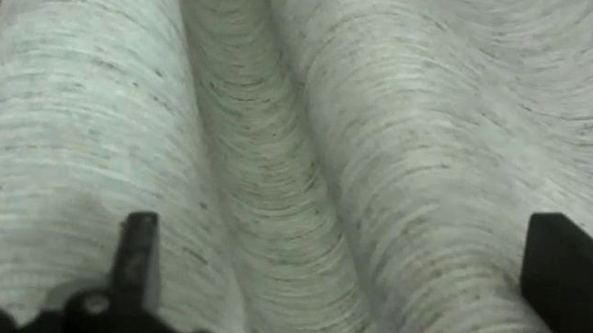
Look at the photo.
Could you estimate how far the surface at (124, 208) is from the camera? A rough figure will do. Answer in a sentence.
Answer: In this image, the depth of the surface at (124, 208) is roughly 6 inches.
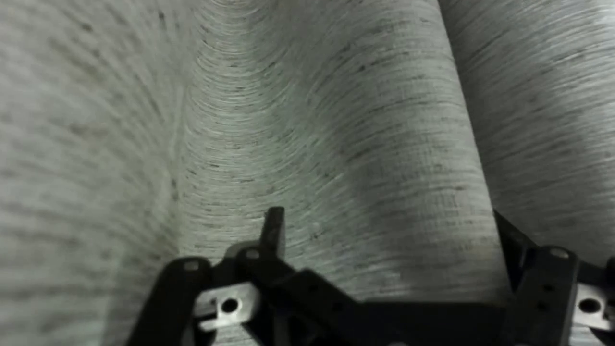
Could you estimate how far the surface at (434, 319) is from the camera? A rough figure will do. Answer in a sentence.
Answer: In this image, the depth of the surface at (434, 319) is roughly 3 inches.
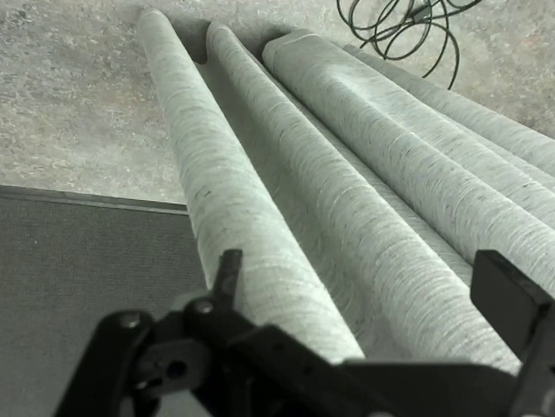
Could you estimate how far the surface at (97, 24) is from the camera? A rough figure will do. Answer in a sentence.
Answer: In this image, the depth of the surface at (97, 24) is roughly 42 inches.
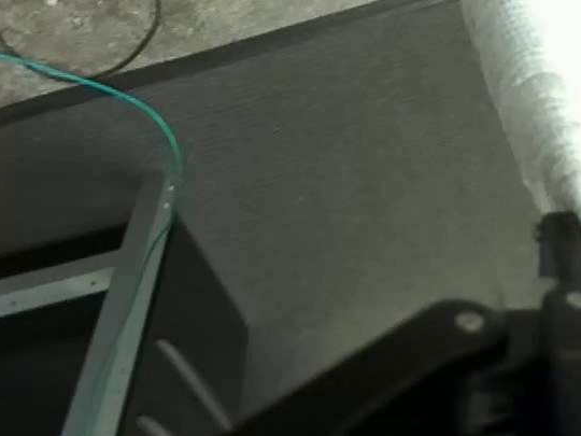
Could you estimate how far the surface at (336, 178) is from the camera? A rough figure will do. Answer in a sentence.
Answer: In this image, the depth of the surface at (336, 178) is roughly 64 inches.
